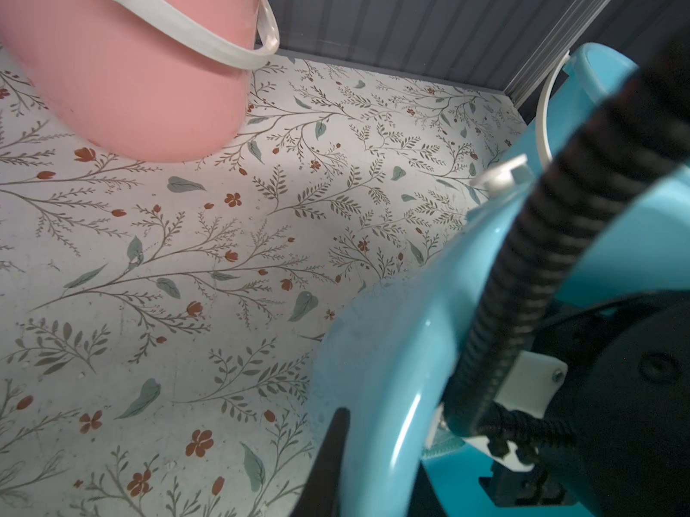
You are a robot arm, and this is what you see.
1. The surface at x=522, y=26 and the surface at x=160, y=298: which one is nearer to the camera?
The surface at x=160, y=298
2. how far away is the surface at x=609, y=71 from the surface at x=236, y=187
48.7 cm
3. How far does the camera sit from the surface at x=132, y=105?
22.6 cm
4. Taking depth into account, what's the distance between the surface at x=174, y=331 and the surface at x=522, y=26?
73.9 cm
5. How far from the camera would you say the surface at x=471, y=129 is?
51.0 cm
